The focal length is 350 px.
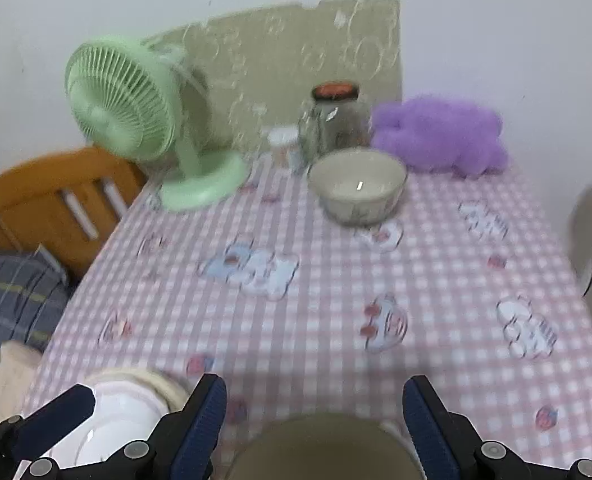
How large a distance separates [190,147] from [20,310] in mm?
723

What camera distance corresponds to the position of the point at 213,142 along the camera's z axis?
0.667 m

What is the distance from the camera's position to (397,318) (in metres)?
0.339

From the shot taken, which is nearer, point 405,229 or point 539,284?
point 539,284

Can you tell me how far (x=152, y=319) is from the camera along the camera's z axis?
0.394m

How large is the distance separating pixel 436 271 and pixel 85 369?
0.444 meters

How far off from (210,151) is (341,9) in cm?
37.4

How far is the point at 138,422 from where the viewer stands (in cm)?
26.1

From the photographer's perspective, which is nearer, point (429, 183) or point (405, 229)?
point (405, 229)

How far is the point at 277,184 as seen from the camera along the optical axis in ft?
1.855

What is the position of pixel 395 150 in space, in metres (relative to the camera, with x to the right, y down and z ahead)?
(0.155, -0.147, 0.523)

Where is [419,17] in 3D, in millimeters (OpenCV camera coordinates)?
(187, -368, 449)

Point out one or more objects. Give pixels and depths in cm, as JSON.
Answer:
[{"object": "patterned bowl", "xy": [357, 185], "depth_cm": 46.8}]

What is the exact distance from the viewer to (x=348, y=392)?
28.8cm

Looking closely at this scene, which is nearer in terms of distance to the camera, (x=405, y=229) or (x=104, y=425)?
(x=104, y=425)

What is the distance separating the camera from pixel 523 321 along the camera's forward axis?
304mm

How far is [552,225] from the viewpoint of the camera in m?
0.648

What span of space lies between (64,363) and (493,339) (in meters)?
0.518
